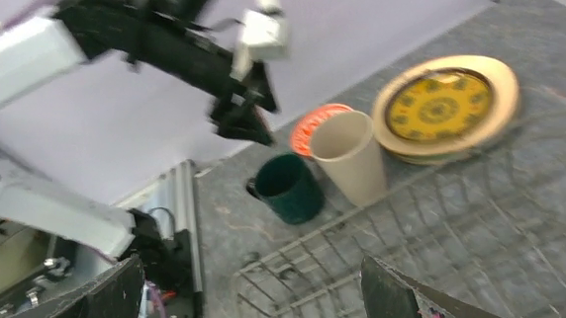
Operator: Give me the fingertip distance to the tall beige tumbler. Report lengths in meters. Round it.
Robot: approx. 0.37 m
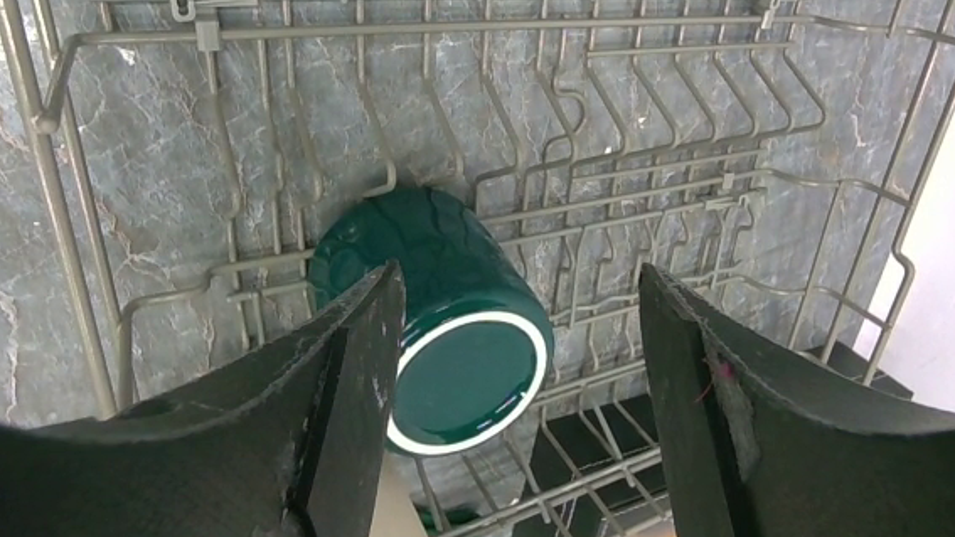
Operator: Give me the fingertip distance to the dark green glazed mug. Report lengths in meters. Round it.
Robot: approx. 0.11 m
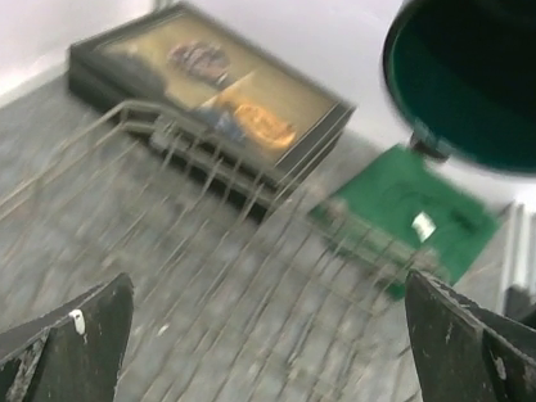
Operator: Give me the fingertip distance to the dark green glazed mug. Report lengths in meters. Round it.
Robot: approx. 0.15 m
